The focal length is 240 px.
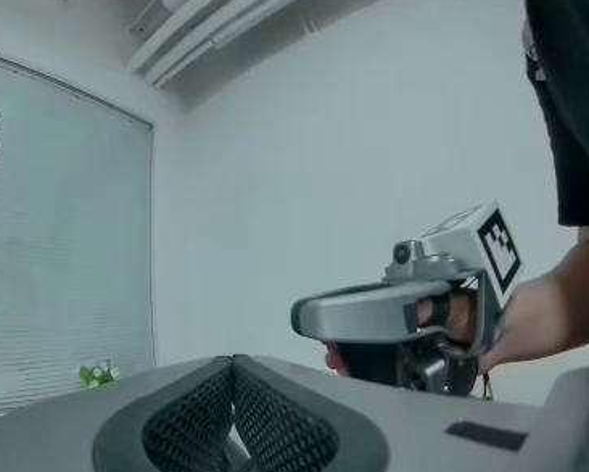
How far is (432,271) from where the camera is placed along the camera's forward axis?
19.1 centimetres

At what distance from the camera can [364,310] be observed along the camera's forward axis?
150mm

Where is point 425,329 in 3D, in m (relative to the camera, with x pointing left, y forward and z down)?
(-0.092, 0.158, 0.062)

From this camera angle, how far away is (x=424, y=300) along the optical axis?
16.2 centimetres

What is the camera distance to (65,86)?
830mm

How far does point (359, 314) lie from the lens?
150mm

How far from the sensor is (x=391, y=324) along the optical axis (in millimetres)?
150

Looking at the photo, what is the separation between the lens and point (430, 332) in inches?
6.38

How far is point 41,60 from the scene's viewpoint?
682mm

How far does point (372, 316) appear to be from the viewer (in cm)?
15.0
